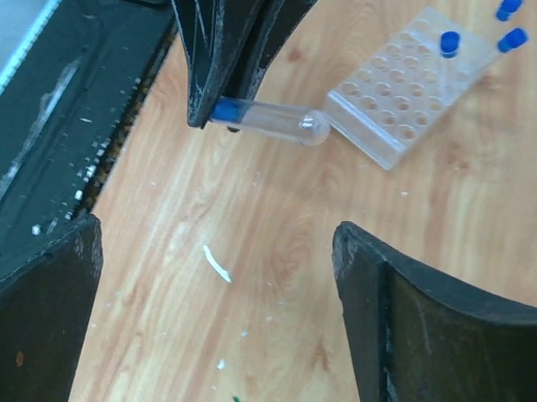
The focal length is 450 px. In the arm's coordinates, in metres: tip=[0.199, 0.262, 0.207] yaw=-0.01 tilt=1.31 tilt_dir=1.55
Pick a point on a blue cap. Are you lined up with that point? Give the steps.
Blue cap: pixel (511, 2)
Spot straight below the gripper: (225, 311)
Error right in the picture ≈ 0.212 m
Error up in the picture ≈ 0.205 m
Picture right, in the arm's axes = (cos(yaw), sin(yaw)) = (cos(-0.01), sin(-0.01)) = (1.000, -0.010)
Picture up, in the arm's axes = (-sin(yaw), cos(yaw)) = (0.010, 1.000)
Move = error right × picture right + error up × picture up = 0.212 × (1.000, -0.010) + 0.205 × (0.010, 1.000) = (0.214, 0.203) m
New position = tip + move = (0.199, 0.262) + (0.214, 0.203) = (0.413, 0.465) m
Distance to move = √(0.214² + 0.203²) = 0.295 m
Lined up (within 0.02 m)? 0.295 ≥ 0.02, so no
